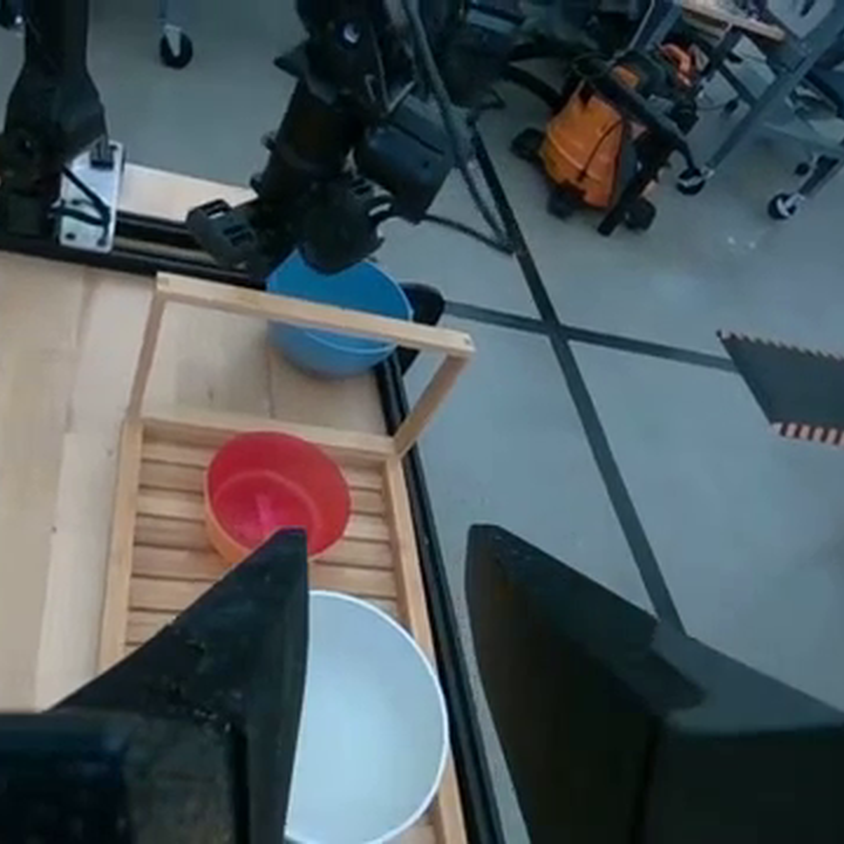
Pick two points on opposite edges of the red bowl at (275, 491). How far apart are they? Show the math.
Actual size ≈ 11.9 cm
Edges: (205, 498), (350, 490)
Size in the image = √((350 - 205)² + (498 - 490)²) = 145 px
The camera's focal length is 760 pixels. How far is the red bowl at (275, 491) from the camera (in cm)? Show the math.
Depth = focal length · actual size / size in the image = 760 · 11.9 / 145 = 62.4 cm
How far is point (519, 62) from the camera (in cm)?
335.1
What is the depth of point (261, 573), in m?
0.088
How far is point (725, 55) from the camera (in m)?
3.104
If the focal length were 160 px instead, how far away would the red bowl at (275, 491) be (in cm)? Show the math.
Depth = focal length · actual size / size in the image = 160 · 11.9 / 145 = 13.1 cm
